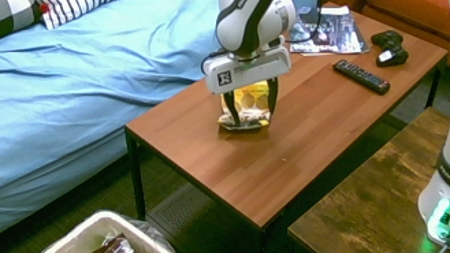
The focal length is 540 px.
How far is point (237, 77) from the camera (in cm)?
120.4
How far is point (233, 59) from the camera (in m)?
1.187
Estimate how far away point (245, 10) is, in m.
0.991
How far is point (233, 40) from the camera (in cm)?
102.3
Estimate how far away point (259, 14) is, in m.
0.979
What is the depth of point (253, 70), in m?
1.214
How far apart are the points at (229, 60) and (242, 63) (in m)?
0.031
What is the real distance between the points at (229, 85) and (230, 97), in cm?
3.5
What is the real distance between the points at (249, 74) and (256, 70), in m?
0.018
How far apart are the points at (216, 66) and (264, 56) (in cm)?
11.4
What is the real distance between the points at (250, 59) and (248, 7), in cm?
22.3
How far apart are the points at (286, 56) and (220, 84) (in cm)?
16.3
